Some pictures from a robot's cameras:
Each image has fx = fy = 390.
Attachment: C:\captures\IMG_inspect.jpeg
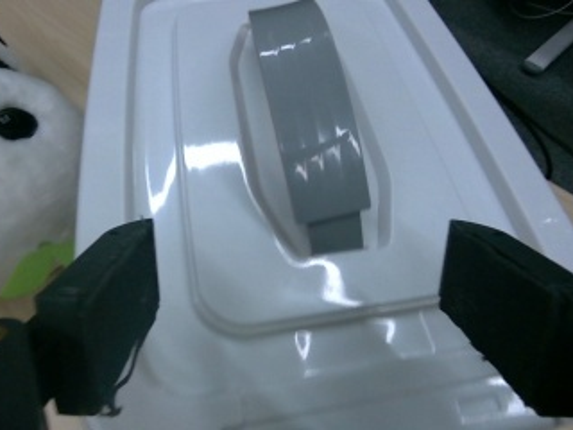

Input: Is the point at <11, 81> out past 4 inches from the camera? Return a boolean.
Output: true
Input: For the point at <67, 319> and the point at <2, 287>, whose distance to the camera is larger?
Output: the point at <2, 287>
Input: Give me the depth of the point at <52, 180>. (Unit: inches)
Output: 7.8 inches
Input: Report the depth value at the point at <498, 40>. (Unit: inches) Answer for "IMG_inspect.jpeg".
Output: 59.0 inches
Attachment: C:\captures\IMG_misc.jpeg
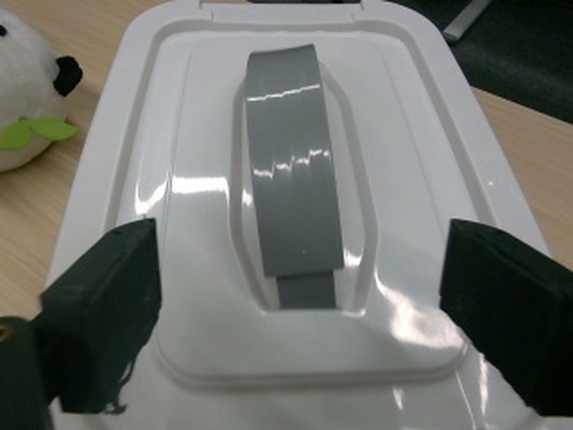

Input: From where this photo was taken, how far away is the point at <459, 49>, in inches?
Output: 60.8 inches
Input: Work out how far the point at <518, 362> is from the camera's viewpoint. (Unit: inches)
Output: 3.2 inches
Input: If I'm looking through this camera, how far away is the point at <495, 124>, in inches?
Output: 14.8 inches
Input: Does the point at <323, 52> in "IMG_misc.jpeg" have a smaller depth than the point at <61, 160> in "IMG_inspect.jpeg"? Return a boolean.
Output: false
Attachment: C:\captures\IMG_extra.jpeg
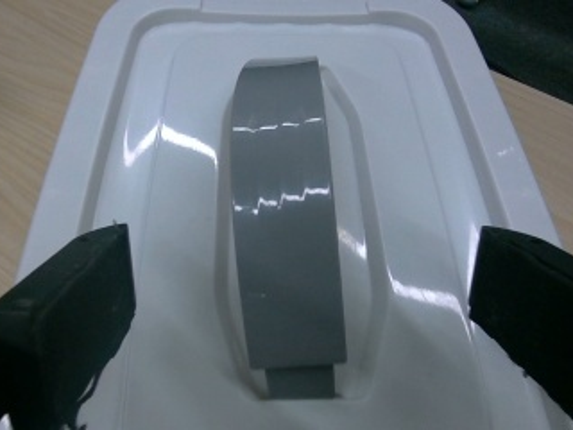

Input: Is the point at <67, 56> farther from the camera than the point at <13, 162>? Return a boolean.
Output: true
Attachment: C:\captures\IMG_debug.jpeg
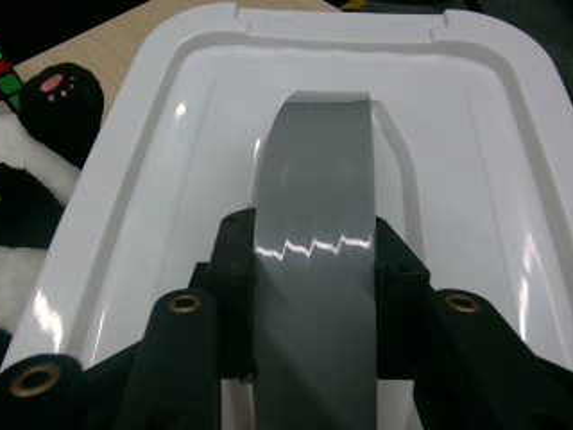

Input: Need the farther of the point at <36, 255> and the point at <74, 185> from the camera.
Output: the point at <74, 185>
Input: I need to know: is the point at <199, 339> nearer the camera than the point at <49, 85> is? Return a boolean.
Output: true
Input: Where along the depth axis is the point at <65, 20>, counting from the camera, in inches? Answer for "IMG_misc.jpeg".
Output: 16.7 inches
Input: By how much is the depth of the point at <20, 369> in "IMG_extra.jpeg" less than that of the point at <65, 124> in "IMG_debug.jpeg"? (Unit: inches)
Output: 6.3 inches
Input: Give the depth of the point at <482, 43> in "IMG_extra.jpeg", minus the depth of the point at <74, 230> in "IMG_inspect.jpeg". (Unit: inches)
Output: 45.6 inches
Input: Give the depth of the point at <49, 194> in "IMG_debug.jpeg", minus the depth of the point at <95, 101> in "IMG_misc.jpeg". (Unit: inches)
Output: -5.8 inches
